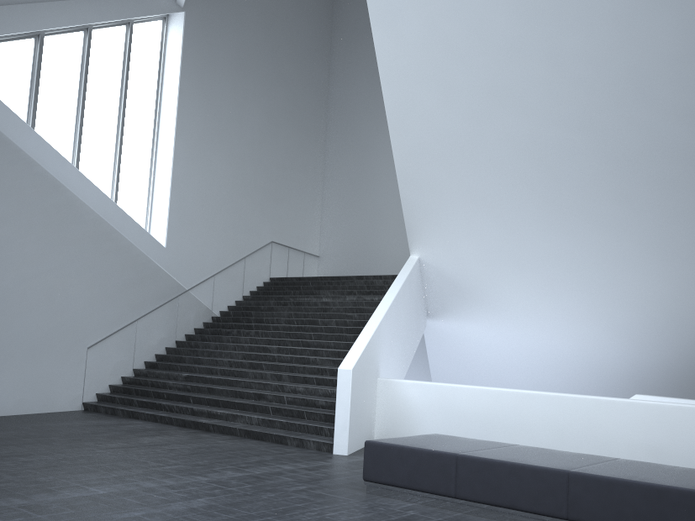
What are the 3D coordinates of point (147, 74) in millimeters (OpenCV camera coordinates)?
(-4829, -4492, 18035)

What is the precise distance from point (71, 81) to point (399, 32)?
7472 millimetres

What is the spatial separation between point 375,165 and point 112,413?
1299 centimetres

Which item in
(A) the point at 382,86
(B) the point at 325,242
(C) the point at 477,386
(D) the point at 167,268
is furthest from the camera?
(B) the point at 325,242

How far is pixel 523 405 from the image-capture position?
11084 mm

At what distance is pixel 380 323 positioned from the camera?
12.9 metres

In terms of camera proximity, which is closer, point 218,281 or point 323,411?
point 323,411

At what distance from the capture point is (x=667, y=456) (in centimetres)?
975

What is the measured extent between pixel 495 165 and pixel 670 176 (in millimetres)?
3052

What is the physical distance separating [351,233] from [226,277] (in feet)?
19.5

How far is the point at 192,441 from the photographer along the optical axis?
11.4 meters

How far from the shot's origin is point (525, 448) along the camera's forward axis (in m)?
8.25

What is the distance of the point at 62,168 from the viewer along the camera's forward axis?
1466 centimetres

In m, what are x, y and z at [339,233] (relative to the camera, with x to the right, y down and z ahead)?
(-0.28, -0.92, 25.22)

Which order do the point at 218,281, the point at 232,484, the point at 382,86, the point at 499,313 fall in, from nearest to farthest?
1. the point at 232,484
2. the point at 382,86
3. the point at 499,313
4. the point at 218,281

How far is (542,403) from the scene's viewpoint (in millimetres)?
10915

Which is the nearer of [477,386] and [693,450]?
[693,450]

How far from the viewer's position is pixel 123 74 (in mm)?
17151

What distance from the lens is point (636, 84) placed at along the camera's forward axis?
33.9ft

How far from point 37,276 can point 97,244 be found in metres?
1.77

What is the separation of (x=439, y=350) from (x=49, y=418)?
32.2 feet

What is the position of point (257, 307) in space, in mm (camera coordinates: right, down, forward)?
(-2361, 1226, 19539)

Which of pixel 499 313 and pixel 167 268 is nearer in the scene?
pixel 499 313
